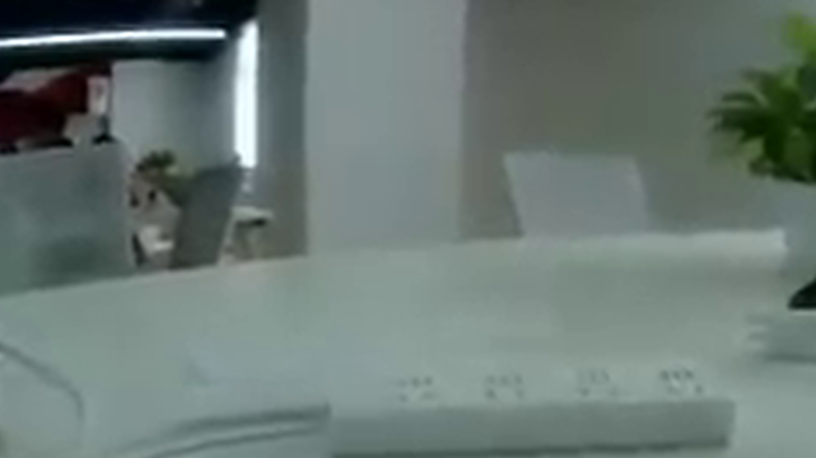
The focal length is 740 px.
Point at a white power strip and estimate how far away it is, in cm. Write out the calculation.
Location: (530, 407)
Opposite edges: (329, 417), (732, 403)
Span in the image = √((732 − 329)² + (417 − 403)²) = 403 px
Physical span ≈ 19.5 cm
Distance from the camera = focal length × physical span / span in the image = 740 × 19.5 / 403 = 35.8 cm
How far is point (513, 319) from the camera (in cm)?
59.5
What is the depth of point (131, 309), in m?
0.57
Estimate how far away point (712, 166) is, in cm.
258.4
